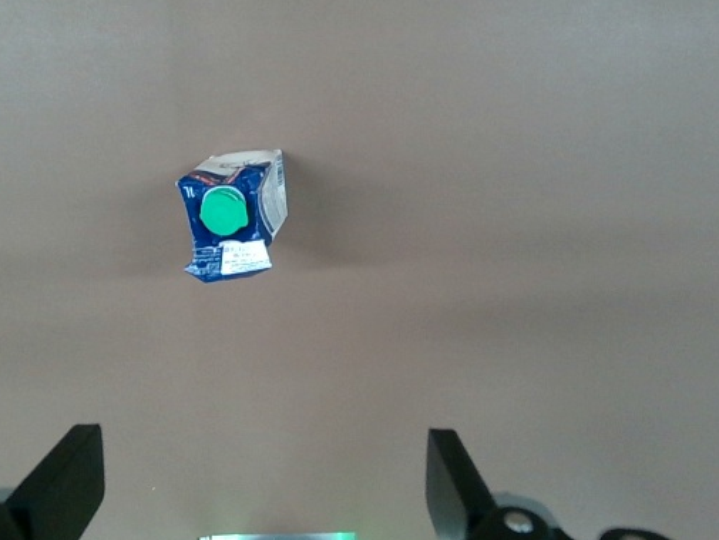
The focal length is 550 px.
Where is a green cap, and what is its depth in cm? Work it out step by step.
Position in the image: (222, 214)
Opposite edges: (224, 185), (224, 235)
Size in the image = 235 − 185 = 50 px
Physical size ≈ 3.5 cm
Depth = focal length × physical size / size in the image = 550 × 3.5 / 50 = 38.5 cm
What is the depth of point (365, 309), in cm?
60.7
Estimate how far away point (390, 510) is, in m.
0.67
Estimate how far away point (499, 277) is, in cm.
59.8
